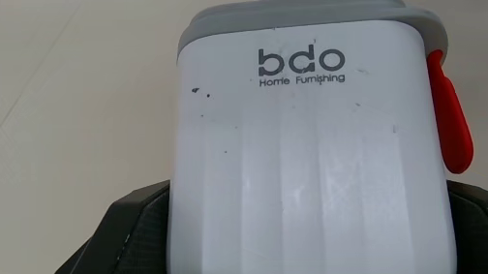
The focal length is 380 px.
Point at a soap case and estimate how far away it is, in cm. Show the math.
Position in the image: (312, 190)
Opposite edges: (174, 170), (446, 185)
Apparent size = √((446 − 174)² + (185 − 170)²) = 272 px
Physical size ≈ 5.8 cm
Depth = focal length × physical size / apparent size = 380 × 5.8 / 272 = 8.1 cm
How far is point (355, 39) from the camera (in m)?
0.088
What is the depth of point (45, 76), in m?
0.272
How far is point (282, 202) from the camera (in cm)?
7.4
